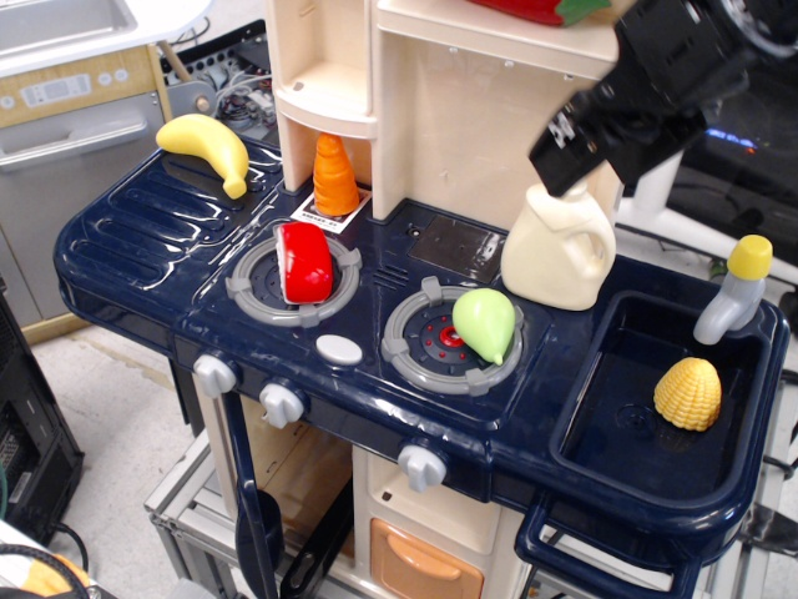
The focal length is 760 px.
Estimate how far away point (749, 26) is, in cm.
27.6
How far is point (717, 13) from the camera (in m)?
0.288
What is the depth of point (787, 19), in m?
0.273
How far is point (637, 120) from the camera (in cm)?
33.1
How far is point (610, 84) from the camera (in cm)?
30.3
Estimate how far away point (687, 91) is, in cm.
30.8
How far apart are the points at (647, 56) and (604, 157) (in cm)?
4.5
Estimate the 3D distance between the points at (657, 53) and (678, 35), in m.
0.012
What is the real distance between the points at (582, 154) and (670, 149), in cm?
6.8
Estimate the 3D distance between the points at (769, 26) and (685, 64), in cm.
3.5
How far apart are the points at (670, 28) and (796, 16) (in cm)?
4.7
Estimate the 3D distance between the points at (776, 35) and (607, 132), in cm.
6.9
